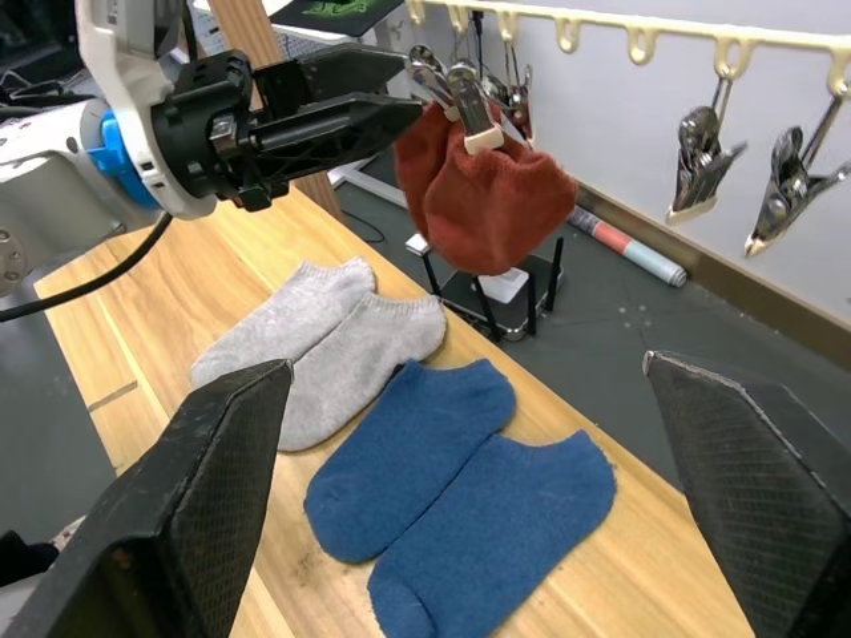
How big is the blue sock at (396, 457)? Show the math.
Real span ≈ 16.6 cm
Opposite edges: (319, 540), (486, 362)
Span in the image = sqrt((486 - 319)^2 + (540 - 362)^2) = 244 px
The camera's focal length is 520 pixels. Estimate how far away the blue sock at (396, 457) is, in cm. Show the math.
Depth = focal length * real span / span in the image = 520 * 16.6 / 244 = 35.4 cm
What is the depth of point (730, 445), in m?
0.075
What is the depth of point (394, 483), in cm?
34.2
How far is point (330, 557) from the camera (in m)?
0.332
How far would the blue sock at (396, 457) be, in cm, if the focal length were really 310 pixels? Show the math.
Depth = focal length * real span / span in the image = 310 * 16.6 / 244 = 21.1 cm
